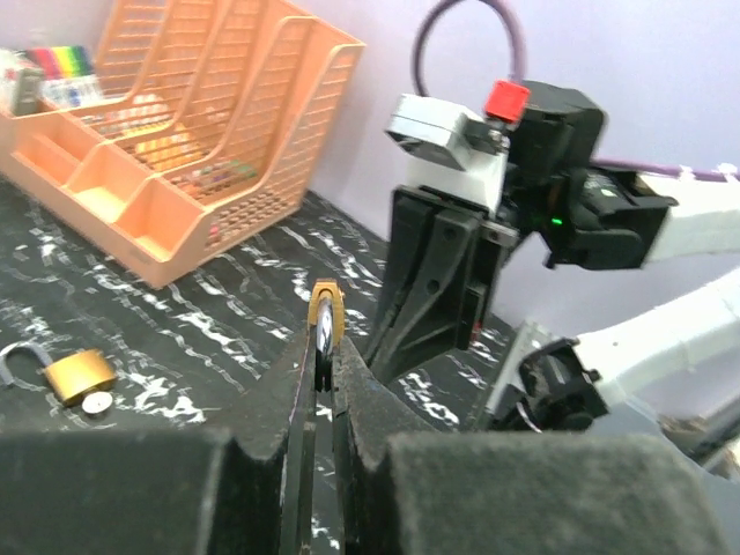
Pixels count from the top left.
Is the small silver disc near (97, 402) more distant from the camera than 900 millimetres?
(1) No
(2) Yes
(1) No
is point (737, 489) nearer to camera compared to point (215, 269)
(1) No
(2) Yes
(1) No
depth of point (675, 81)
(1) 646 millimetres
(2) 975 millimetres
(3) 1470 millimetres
(1) 646 millimetres
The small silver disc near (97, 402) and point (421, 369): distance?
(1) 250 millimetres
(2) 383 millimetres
(2) 383 millimetres
